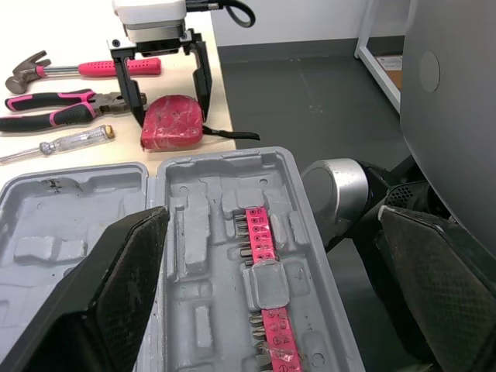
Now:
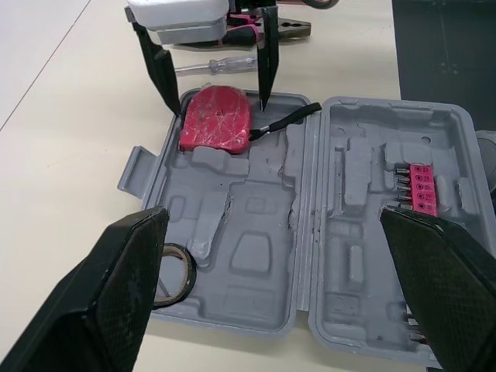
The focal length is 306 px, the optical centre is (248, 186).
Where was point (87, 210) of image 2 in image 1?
out of view
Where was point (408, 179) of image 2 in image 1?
[246, 224]
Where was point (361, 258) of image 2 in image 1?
[210, 318]
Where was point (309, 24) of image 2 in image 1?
[145, 93]
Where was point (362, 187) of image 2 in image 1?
[201, 243]
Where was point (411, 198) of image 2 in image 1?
[249, 242]
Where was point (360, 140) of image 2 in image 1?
[197, 195]
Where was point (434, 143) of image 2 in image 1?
[270, 184]
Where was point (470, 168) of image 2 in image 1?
[297, 201]
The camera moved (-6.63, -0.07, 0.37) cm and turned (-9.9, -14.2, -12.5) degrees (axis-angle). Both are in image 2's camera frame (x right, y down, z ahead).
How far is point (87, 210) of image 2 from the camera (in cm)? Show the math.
In image 1: out of view, so can't triangulate
Depth by eye ≈ 25.3 cm
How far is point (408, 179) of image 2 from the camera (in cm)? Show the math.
In image 1: (246, 224)
Lens distortion: small
Corrected for the turn = (246, 224) rotated by (9.9, 14.2, 12.5) degrees = (320, 178)
Disparity in x = 320 - 408 = -88 px
Pixels from centre = 320 - 248 = 72 px
Depth = (focal length * move right - pixels from centre * move ahead) / disparity = (306 * (-6.63) - 72 * 0.37) / (-88) = (-2028.78 - 26.64) / (-88) = -2055.42 / (-88) = 23.4 cm
